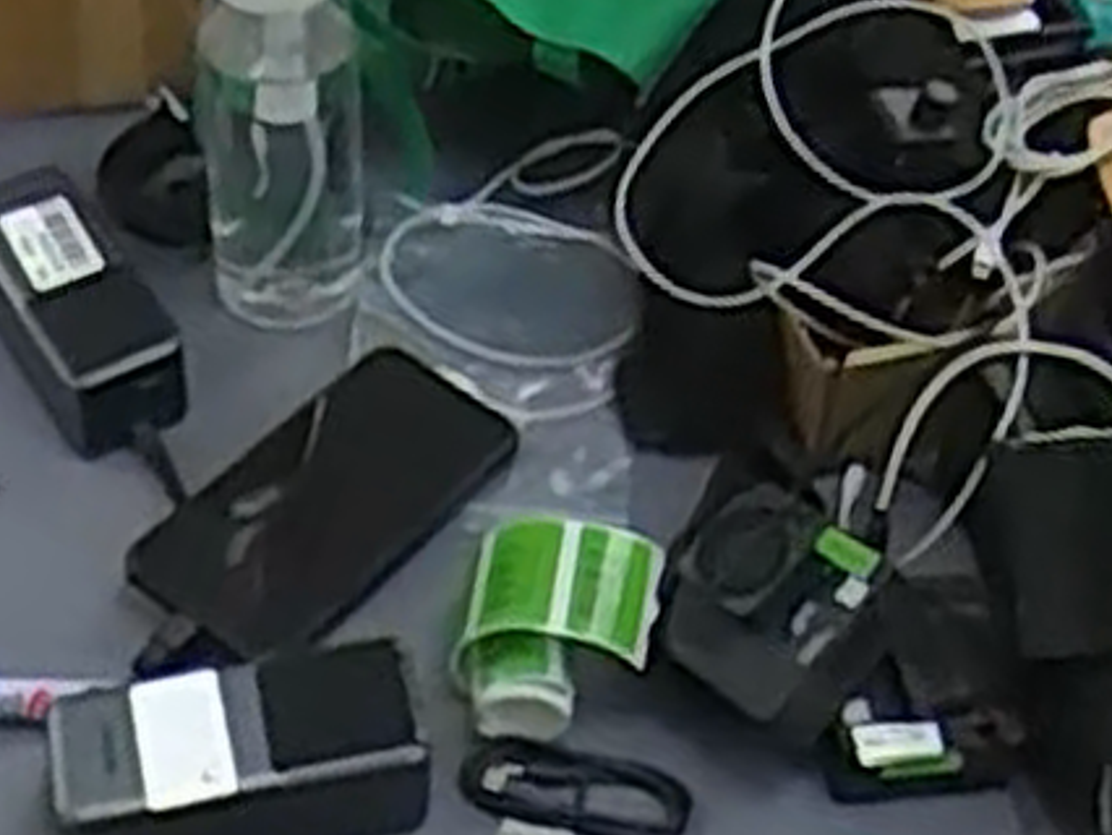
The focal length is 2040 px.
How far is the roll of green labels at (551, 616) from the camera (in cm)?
76.9
